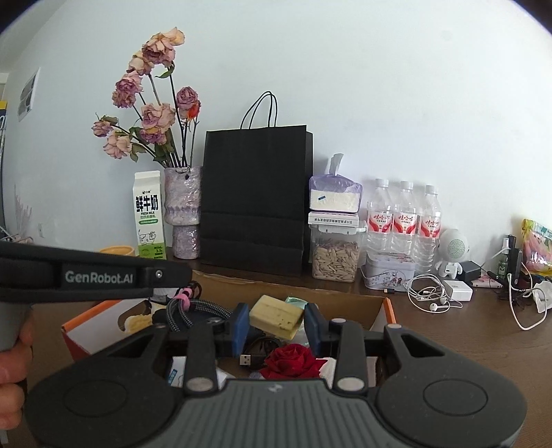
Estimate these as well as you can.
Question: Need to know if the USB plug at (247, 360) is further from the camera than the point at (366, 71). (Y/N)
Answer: N

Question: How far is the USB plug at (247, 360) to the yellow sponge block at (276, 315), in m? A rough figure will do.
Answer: 0.16

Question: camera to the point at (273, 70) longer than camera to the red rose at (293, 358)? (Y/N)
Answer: Y

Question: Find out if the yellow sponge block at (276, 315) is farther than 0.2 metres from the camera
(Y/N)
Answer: N

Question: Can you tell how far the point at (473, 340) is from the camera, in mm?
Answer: 303

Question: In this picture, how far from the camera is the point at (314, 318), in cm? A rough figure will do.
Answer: 11

